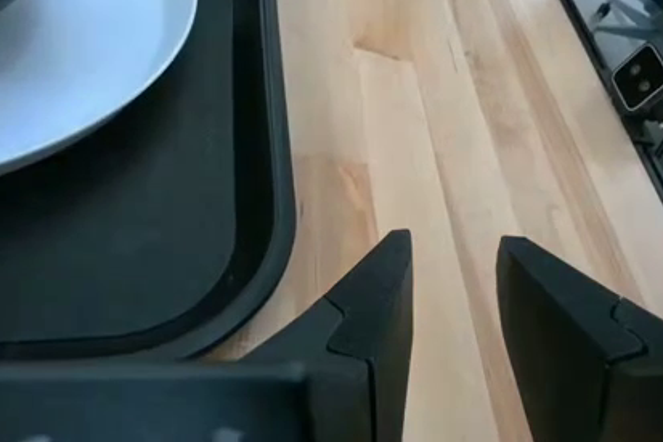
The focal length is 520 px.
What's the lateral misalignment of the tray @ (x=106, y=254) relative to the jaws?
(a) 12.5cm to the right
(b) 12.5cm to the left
(b)
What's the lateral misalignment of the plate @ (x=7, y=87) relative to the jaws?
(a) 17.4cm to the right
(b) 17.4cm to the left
(b)
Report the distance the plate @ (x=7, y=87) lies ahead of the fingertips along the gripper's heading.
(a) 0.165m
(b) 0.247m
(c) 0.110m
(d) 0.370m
(c)
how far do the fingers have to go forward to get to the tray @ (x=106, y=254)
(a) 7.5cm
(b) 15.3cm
(a)
